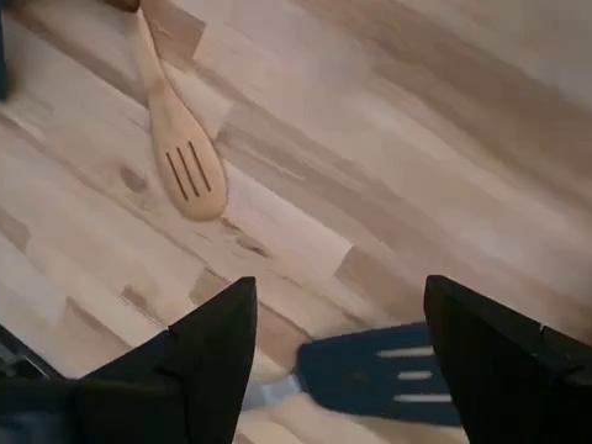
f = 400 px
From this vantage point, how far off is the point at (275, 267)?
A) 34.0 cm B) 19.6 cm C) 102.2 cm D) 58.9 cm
A) 34.0 cm
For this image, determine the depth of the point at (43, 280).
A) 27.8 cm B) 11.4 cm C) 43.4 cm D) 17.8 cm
C) 43.4 cm
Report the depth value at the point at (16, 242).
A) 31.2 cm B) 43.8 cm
B) 43.8 cm
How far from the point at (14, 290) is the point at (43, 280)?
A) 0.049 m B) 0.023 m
A) 0.049 m
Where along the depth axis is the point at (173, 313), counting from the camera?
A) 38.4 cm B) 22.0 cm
A) 38.4 cm
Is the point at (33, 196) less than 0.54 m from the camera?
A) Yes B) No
A) Yes
